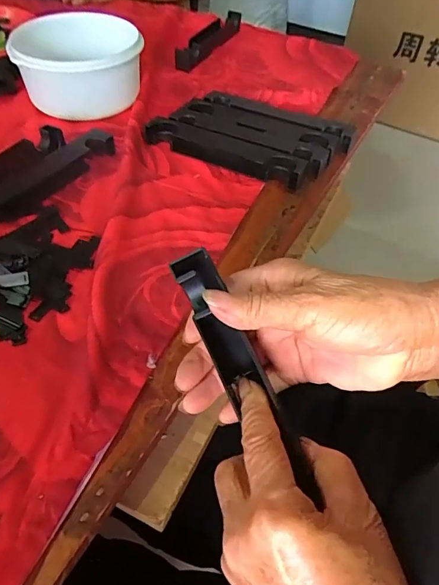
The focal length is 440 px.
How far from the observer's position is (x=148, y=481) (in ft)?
0.99

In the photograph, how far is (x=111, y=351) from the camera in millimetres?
339

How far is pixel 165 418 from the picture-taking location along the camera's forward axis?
31.4 cm

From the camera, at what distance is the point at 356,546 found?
18.9 cm

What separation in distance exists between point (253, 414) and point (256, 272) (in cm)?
8.5

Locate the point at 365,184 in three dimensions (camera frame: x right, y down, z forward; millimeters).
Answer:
(458, -340, 1397)

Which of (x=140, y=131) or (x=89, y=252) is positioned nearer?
(x=89, y=252)

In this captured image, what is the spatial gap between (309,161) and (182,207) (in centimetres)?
14.9

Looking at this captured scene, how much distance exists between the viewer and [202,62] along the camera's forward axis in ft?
2.25

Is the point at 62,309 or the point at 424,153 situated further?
the point at 424,153

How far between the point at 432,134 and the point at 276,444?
1.67m

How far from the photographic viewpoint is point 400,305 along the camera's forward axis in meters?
0.23

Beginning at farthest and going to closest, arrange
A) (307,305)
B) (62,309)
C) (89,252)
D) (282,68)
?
(282,68) > (89,252) > (62,309) > (307,305)

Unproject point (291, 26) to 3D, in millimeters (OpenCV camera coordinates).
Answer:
(305, -1121, 1887)

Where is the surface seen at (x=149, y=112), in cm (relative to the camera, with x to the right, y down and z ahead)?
(-9.1, -23.4, 57.5)

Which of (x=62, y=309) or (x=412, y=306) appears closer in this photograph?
(x=412, y=306)

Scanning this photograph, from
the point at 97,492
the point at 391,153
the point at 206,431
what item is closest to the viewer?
the point at 97,492

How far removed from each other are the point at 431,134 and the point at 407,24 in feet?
1.24

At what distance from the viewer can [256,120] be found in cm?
53.6

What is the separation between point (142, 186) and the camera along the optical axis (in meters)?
0.48

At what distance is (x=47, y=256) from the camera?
1.300ft

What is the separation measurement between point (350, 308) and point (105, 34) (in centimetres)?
55.3

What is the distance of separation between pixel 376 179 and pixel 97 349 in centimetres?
127.5
